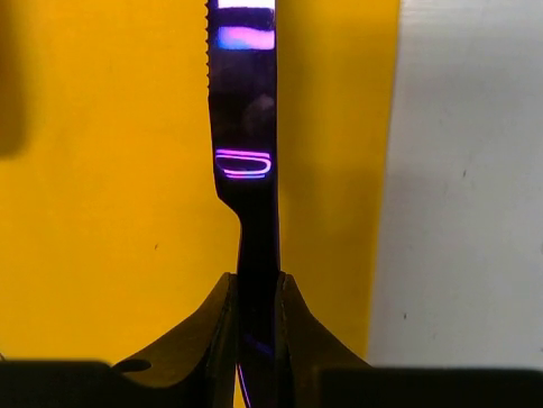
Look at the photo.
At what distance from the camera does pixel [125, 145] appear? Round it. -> 7 inches.
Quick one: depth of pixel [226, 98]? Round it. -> 5 inches.
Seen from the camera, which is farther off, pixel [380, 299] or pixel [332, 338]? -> Pixel [380, 299].
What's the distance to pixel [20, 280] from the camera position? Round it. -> 8 inches.
